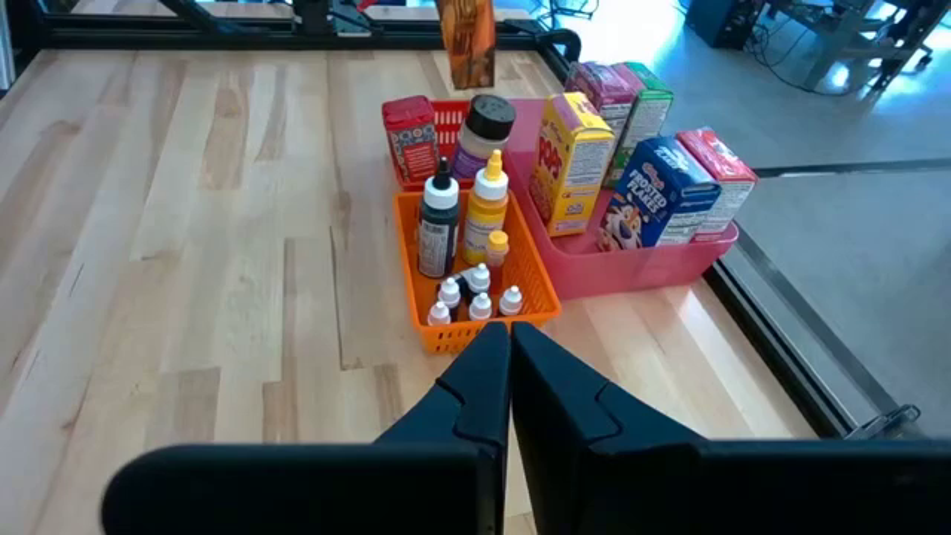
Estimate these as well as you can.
1. Estimate how far from the lens the blue carton located at [664, 195] is.
394 mm
2. From the image, estimate how long the jar located at [486, 127] really is.
79 mm
3. Which has the lower depth value, the orange tray located at [448, 339] or the jar located at [486, 127]?
the orange tray
4. will need to grip the jar located at [486, 127], how wide is it
44 mm
5. open gripper how much for the blue carton located at [664, 195]?
80 mm
6. How far back from the lens is the pink tray located at [589, 272]?
422 mm
